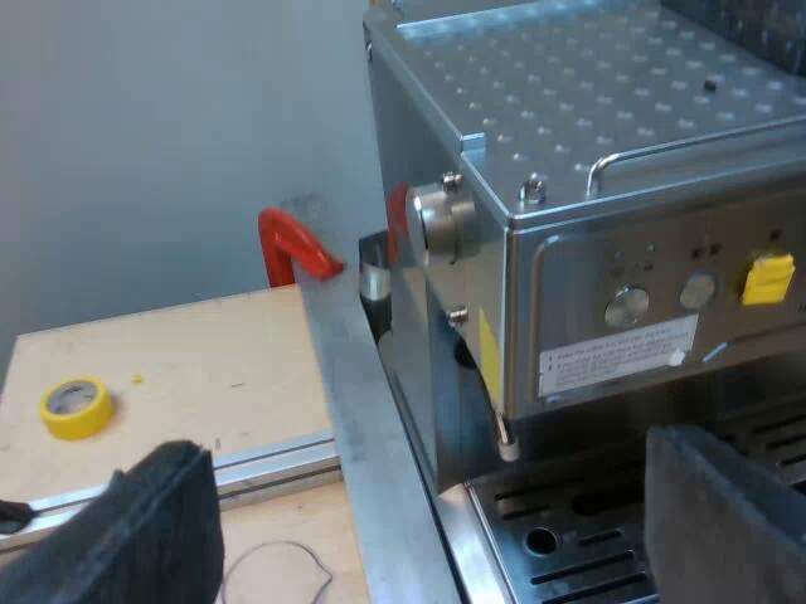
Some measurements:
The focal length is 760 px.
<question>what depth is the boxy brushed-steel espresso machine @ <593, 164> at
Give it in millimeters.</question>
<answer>264</answer>
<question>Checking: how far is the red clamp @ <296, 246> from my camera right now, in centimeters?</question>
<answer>72.4</answer>
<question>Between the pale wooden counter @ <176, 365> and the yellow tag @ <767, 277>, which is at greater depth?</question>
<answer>pale wooden counter</answer>
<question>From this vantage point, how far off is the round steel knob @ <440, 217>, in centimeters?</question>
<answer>31.3</answer>
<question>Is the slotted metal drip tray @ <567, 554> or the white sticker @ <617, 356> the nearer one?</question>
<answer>white sticker</answer>
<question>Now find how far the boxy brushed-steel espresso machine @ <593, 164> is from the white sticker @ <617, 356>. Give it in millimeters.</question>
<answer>81</answer>
